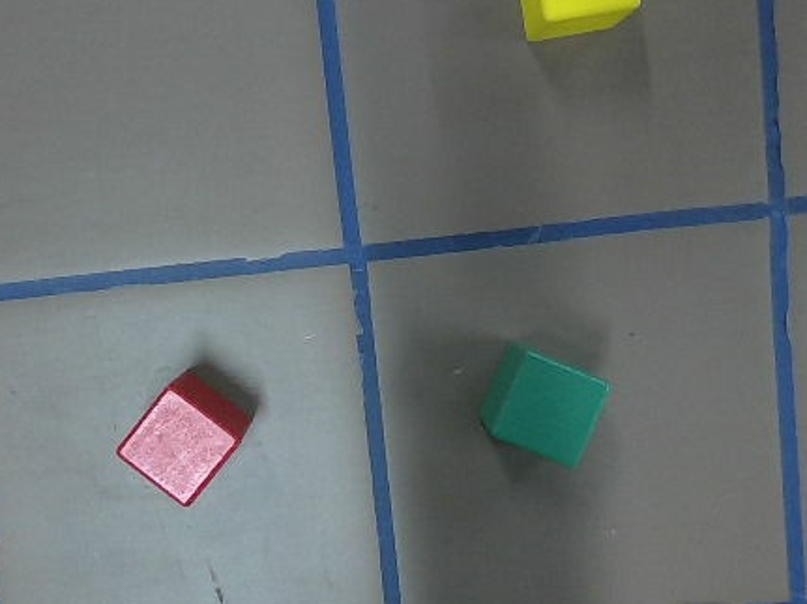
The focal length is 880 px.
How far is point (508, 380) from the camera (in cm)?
47.1
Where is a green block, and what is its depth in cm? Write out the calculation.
Position in the image: (543, 404)
Edge pixels: (526, 448), (560, 363)
Size in pixels = √((560 − 526)² + (448 − 363)²) = 92 px
Physical size ≈ 4.8 cm
Distance = focal length × physical size ÷ size in pixels = 880 × 4.8 ÷ 92 = 45.9 cm
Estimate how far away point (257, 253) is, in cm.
50.2
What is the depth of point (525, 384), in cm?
45.9
